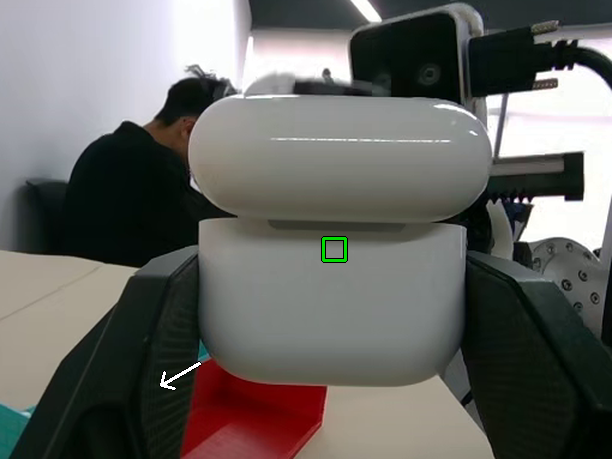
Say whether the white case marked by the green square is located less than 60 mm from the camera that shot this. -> No
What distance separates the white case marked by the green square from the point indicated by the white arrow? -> About 38 mm
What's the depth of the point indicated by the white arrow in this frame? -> About 68 mm
